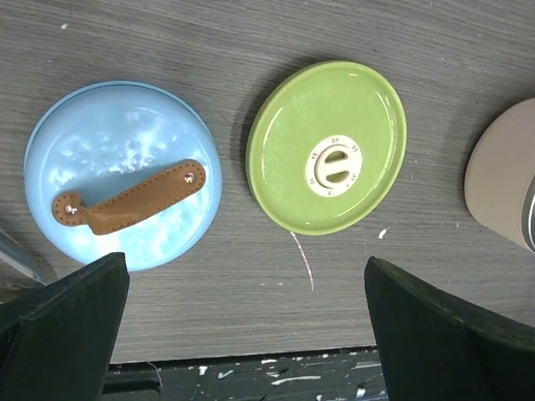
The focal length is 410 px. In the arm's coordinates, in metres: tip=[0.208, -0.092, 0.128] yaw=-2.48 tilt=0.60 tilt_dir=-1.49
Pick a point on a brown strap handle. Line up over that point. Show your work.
Brown strap handle: at (174, 184)
Going straight down, the gripper lands at: (191, 189)
Gap right in the image: about -0.009 m
Gap up in the image: about 0.005 m
Image right, in the arm's axes = (cos(yaw), sin(yaw)) = (cos(-2.48), sin(-2.48)) = (-0.789, -0.614)
Image up, in the arm's axes = (-sin(yaw), cos(yaw)) = (0.614, -0.789)
Move = gap right * image right + gap up * image up = -0.009 * (-0.789, -0.614) + 0.005 * (0.614, -0.789) = (0.010, 0.002) m
Goal = tip + move = (0.208, -0.092) + (0.010, 0.002) = (0.218, -0.090) m
Distance to move = sqrt(0.010^2 + 0.002^2) = 0.010 m
Lined up before moving (within 0.02 m)? 0.010 < 0.02, so yes
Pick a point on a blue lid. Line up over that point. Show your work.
Blue lid: at (112, 134)
Going straight down, the gripper lands at: (191, 189)
Gap right in the image: about -0.038 m
Gap up in the image: about 0.032 m
Image right, in the arm's axes = (cos(yaw), sin(yaw)) = (cos(-2.48), sin(-2.48)) = (-0.789, -0.614)
Image up, in the arm's axes = (-sin(yaw), cos(yaw)) = (0.614, -0.789)
Move = gap right * image right + gap up * image up = -0.038 * (-0.789, -0.614) + 0.032 * (0.614, -0.789) = (0.050, -0.002) m
Goal = tip + move = (0.208, -0.092) + (0.050, -0.002) = (0.258, -0.094) m
Distance to move = sqrt(0.050^2 + (-0.002)^2) = 0.050 m
Lined up before moving (within 0.02 m)? 0.050 >= 0.02, so no
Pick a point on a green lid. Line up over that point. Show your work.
Green lid: at (327, 142)
Going straight down, the gripper lands at: (191, 189)
Gap right in the image: about 0.095 m
Gap up in the image: about 0.017 m
Image right, in the arm's axes = (cos(yaw), sin(yaw)) = (cos(-2.48), sin(-2.48)) = (-0.789, -0.614)
Image up, in the arm's axes = (-sin(yaw), cos(yaw)) = (0.614, -0.789)
Move = gap right * image right + gap up * image up = 0.095 * (-0.789, -0.614) + 0.017 * (0.614, -0.789) = (-0.065, -0.072) m
Goal = tip + move = (0.208, -0.092) + (-0.065, -0.072) = (0.143, -0.164) m
Distance to move = sqrt((-0.065)^2 + (-0.072)^2) = 0.097 m
Lined up before moving (within 0.02 m)? 0.097 >= 0.02, so no
